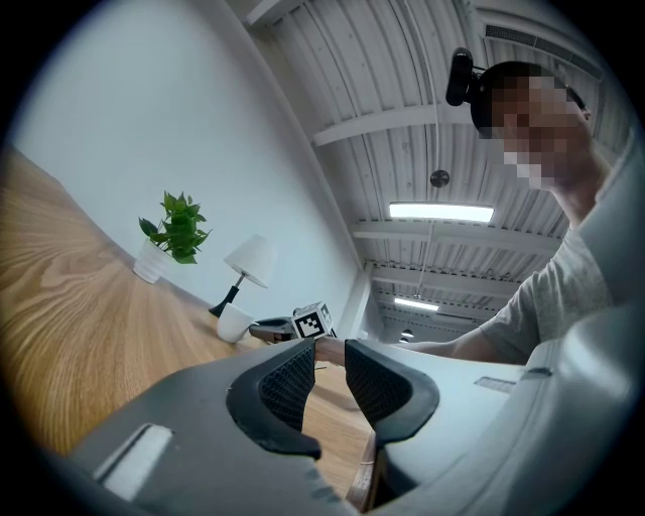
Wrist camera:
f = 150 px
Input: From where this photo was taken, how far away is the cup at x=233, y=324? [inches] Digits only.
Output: 12.3
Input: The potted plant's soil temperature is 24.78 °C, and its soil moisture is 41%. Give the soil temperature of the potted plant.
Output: 24.78 °C
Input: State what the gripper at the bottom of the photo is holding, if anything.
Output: The gripper's jaws are open and do not appear to be holding anything.
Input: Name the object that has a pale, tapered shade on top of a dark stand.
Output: It is a small table lamp.
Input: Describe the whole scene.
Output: The photo shows an indoor space with a light wall, a wood-grain surface and a white ribbed ceiling with bright rectangular lights. A few items, including a green-leaved plant in a white pot, sit on the surface, and a person with a pixelated face is on the right. Two dark gripper jaws are in the foreground.
